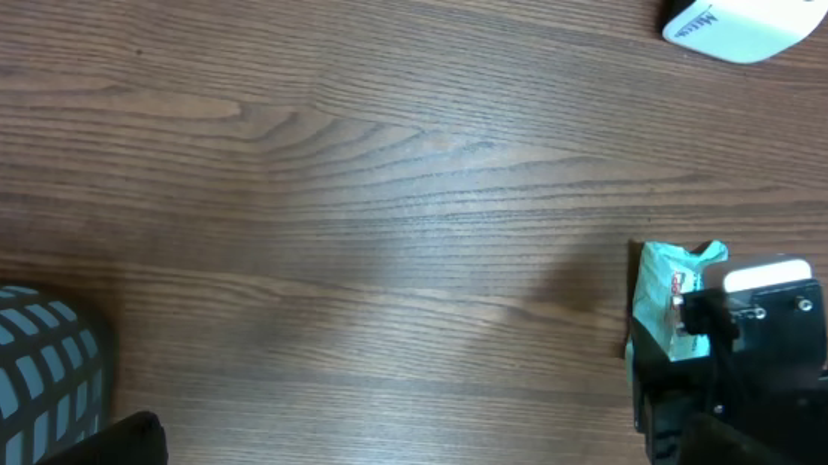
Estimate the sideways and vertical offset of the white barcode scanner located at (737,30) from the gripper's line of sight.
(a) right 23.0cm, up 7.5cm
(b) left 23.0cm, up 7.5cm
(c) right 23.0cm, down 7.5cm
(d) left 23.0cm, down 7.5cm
(a) right 23.0cm, up 7.5cm
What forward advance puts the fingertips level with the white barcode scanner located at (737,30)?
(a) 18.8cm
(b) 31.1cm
(b) 31.1cm
